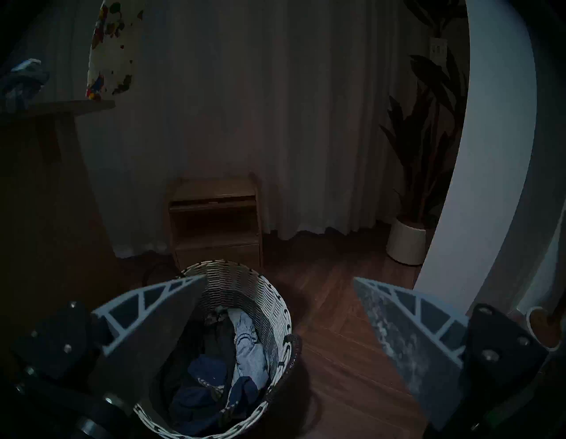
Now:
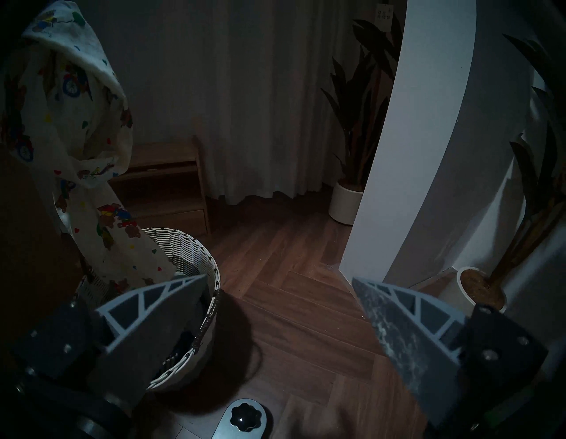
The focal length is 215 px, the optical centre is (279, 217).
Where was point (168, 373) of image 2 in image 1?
[238, 427]
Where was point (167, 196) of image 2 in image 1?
[224, 229]
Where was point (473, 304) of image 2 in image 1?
[539, 343]
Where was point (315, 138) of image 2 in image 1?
[370, 174]
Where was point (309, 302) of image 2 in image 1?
[372, 351]
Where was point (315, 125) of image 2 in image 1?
[370, 161]
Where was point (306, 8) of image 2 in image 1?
[361, 46]
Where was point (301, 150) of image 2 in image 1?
[355, 186]
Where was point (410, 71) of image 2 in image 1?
[480, 104]
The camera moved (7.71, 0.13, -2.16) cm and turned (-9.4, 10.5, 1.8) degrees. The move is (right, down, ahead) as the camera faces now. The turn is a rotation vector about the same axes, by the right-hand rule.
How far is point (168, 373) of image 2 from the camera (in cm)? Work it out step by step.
Match in image 1: (238, 427)
Lens distortion: too large to triangulate
Estimated depth: about 30.9 cm
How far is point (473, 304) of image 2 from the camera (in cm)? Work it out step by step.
Match in image 1: (539, 343)
Lens distortion: too large to triangulate
Estimated depth: about 55.0 cm
